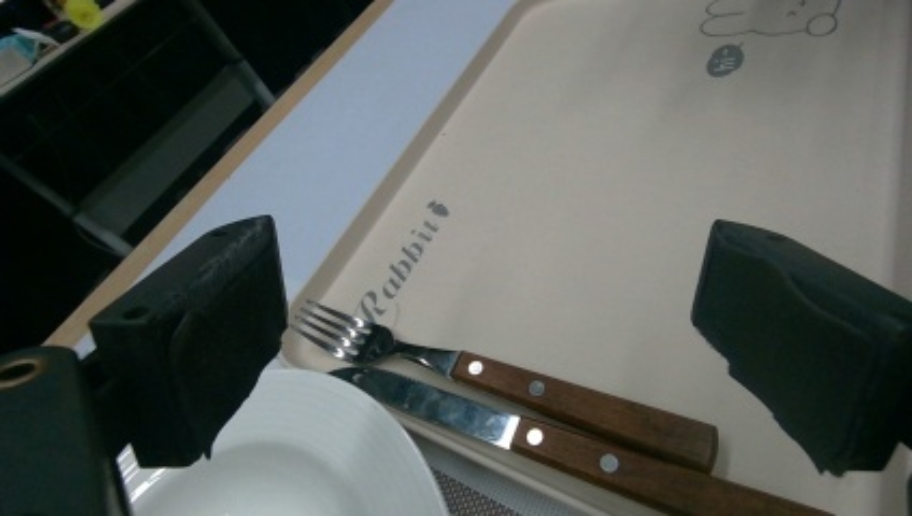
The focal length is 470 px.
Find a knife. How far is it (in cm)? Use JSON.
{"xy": [665, 486], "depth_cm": 14.5}
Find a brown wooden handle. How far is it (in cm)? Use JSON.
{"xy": [670, 435], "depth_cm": 15.3}
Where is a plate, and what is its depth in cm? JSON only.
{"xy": [315, 454], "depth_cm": 18.5}
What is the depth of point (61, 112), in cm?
138.1
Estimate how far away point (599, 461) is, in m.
0.157
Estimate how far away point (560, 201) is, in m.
0.255
